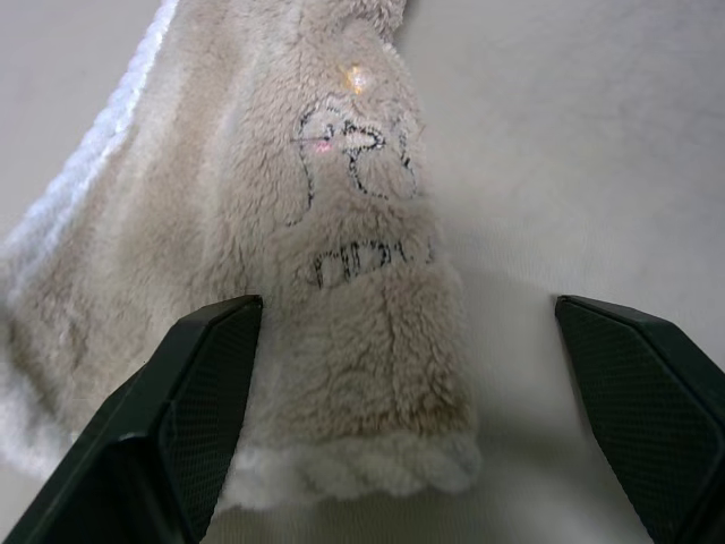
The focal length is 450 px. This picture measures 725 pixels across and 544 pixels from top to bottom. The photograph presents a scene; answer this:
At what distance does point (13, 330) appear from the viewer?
9.8 centimetres

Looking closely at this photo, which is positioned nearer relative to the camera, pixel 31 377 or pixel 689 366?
pixel 689 366

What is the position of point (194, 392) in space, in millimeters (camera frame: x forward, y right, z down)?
(66, -25, 18)

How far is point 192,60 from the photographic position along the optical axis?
133 millimetres

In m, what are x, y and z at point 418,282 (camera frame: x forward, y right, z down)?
(0.089, 0.011, 0.002)

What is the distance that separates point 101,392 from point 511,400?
0.279 ft

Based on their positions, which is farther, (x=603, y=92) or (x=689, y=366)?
(x=603, y=92)

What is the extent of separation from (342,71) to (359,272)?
0.185 ft

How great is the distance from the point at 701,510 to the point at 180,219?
0.115 meters

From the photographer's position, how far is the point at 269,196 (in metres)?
0.100

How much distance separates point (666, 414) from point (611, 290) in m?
0.041

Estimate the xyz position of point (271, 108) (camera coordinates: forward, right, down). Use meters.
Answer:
(0.111, -0.023, -0.041)

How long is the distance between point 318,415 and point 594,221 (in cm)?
8.0

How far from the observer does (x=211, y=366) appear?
0.071m

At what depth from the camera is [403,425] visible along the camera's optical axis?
78mm

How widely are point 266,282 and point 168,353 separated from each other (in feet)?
0.100

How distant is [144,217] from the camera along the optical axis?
0.373ft

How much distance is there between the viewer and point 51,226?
0.375 feet

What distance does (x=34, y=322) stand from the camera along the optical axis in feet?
0.324

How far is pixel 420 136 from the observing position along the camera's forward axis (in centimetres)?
11.5
